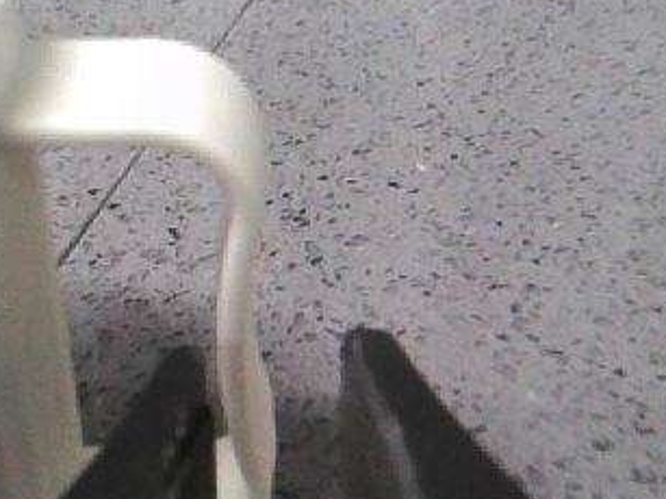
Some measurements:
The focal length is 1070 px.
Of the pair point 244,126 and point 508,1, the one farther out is point 508,1.
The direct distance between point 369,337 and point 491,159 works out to 5.2 inches.
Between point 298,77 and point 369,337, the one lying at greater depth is point 298,77.
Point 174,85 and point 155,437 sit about 1.3 inches from each other.
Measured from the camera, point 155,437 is 3.6 inches away.
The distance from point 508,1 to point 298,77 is 2.8 inches.
